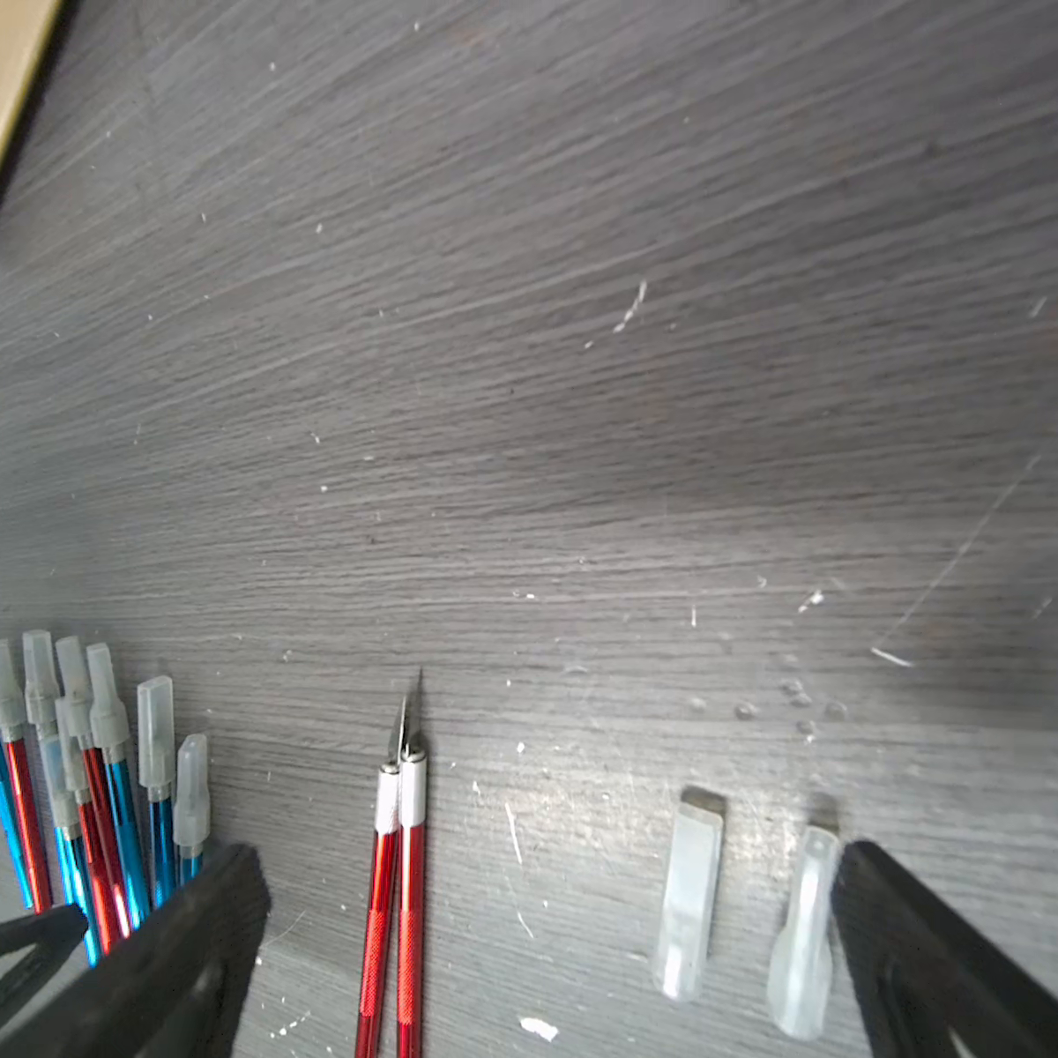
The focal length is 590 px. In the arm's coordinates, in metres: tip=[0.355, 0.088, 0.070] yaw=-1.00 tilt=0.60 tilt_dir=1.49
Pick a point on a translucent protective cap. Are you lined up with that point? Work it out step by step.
Translucent protective cap: pixel (159, 689)
Spot straight below the gripper: (680, 731)
Gap right in the image ≈ -0.220 m
Gap up in the image ≈ -0.028 m, after correcting for the viewing angle (in raw pixels, the point is above the landing spot)
Image right, in the arm's axes = (cos(yaw), sin(yaw)) = (cos(-1.00), sin(-1.00)) = (0.540, -0.841)
Image up, in the arm's axes = (-sin(yaw), cos(yaw)) = (0.841, 0.540)
Move = gap right × image right + gap up × image up = -0.220 × (0.540, -0.841) + (-0.028) × (0.841, 0.540) = (-0.142, 0.170) m
Target = tip + move = (0.355, 0.088) + (-0.142, 0.170) = (0.213, 0.258) m
Distance to move = √((-0.142)² + 0.170²) = 0.222 m
Lined up (within 0.02 m)? 0.222 ≥ 0.02, so no
